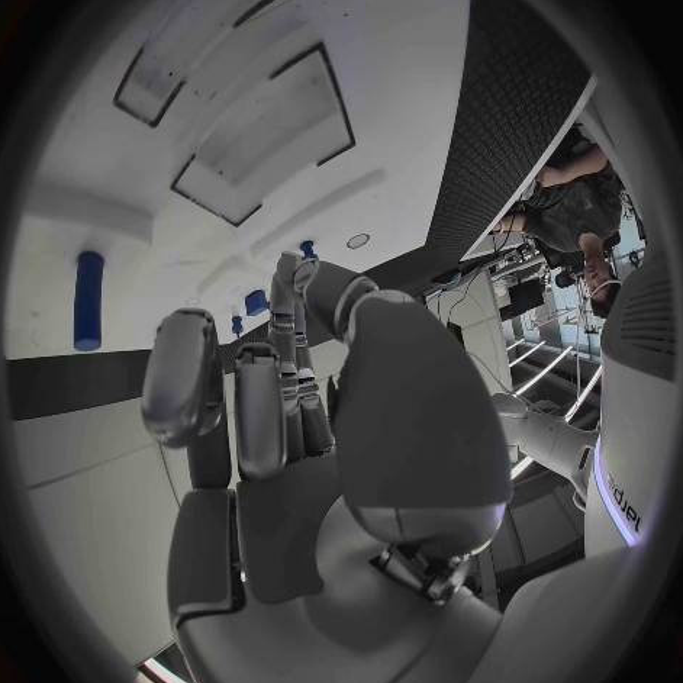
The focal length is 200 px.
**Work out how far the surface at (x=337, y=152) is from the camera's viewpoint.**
Estimated at 7.1 cm.

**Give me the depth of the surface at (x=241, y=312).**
I'd estimate 23.5 cm.

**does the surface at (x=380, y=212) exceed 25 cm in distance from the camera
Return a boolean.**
false

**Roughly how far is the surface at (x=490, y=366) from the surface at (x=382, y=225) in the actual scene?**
About 145.6 cm.

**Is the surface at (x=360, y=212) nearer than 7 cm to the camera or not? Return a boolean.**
false

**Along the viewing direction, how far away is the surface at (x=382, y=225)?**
The camera is 16.9 cm from the surface at (x=382, y=225).

